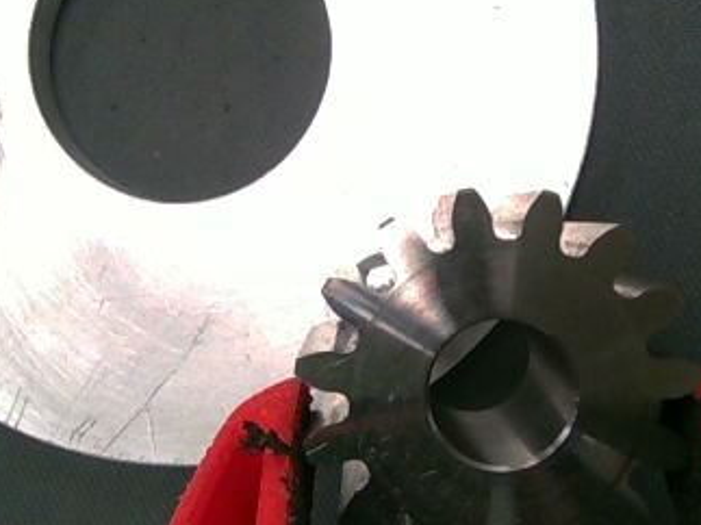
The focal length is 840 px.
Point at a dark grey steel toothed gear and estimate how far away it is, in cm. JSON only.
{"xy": [441, 421], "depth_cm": 8.6}
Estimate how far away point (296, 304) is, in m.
0.139
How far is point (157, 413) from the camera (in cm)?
13.9
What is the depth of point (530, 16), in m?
0.140
